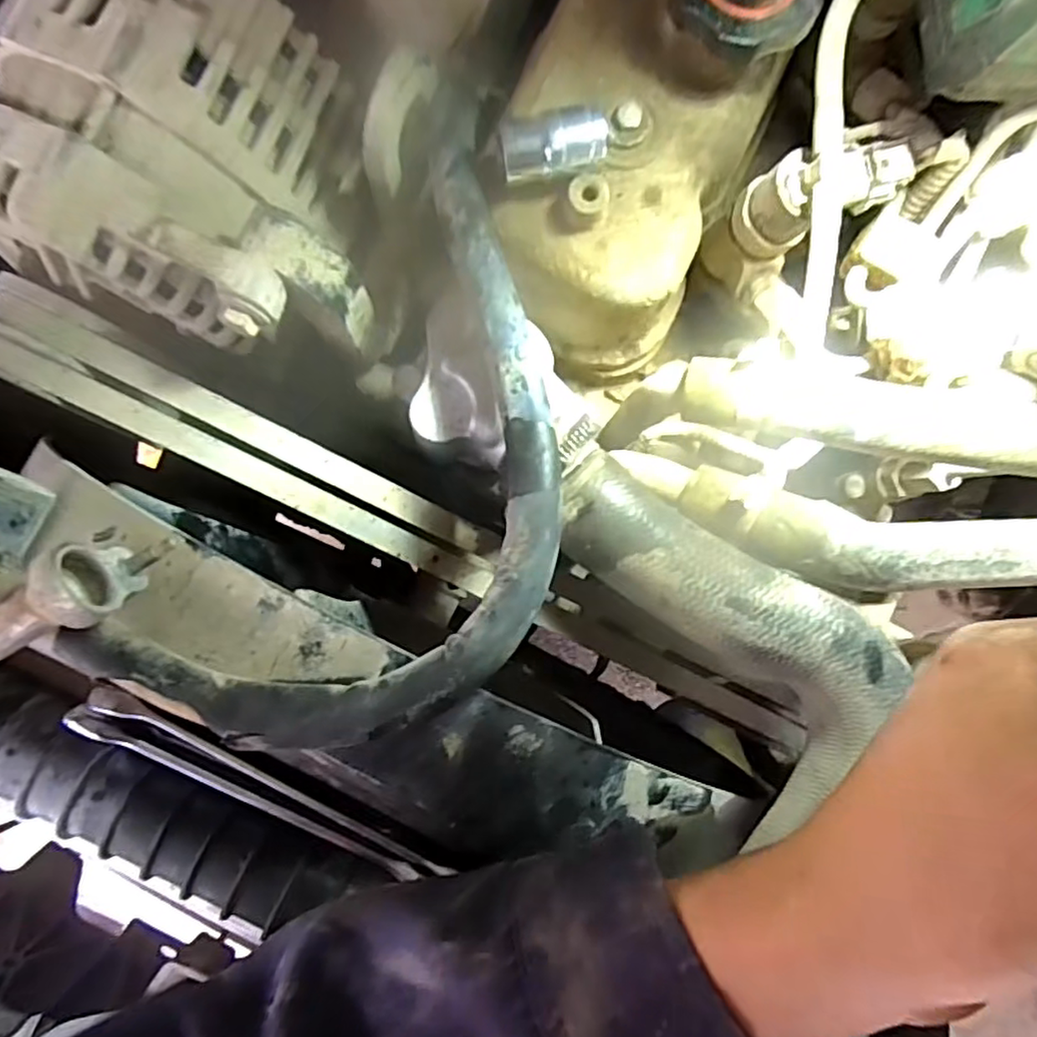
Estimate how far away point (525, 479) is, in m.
0.203
